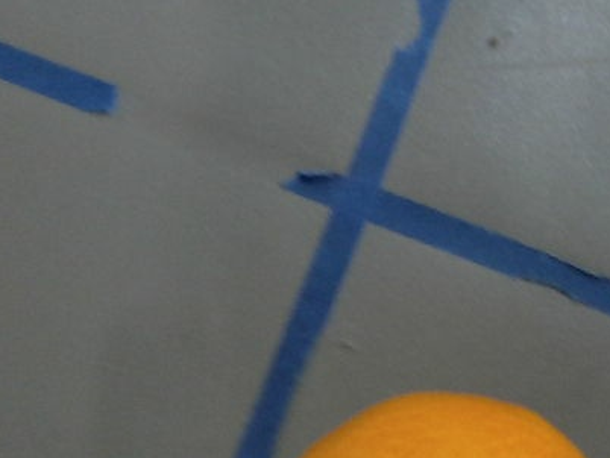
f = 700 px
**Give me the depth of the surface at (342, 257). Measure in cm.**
That's 19.0 cm.

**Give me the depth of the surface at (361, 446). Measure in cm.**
That's 14.1 cm.

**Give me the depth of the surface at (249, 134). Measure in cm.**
That's 19.6 cm.

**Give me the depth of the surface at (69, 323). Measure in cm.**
That's 19.1 cm.

